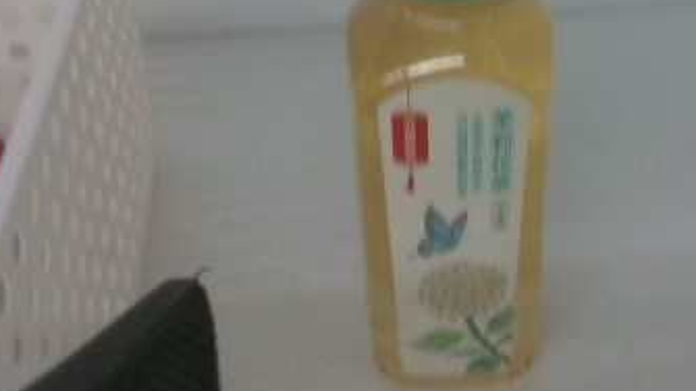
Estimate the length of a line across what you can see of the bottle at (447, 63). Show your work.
Real size ≈ 5.6 cm
Opposite edges: (350, 63), (551, 63)
Apparent size = 551 − 350 = 201 px
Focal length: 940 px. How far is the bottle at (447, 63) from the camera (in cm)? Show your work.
Depth = focal length × real size / apparent size = 940 × 5.6 / 201 = 26.2 cm
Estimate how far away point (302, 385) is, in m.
0.33
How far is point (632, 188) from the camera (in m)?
0.42
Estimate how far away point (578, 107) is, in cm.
47.3
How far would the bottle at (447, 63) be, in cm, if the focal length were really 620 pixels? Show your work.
Depth = focal length × real size / apparent size = 620 × 5.6 / 201 = 17.3 cm
